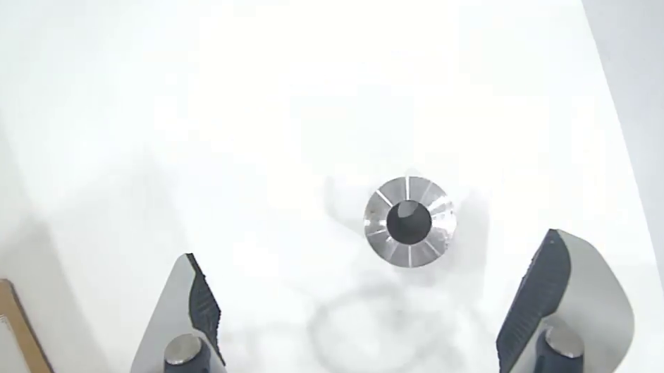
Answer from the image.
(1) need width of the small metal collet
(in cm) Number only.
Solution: 3.7
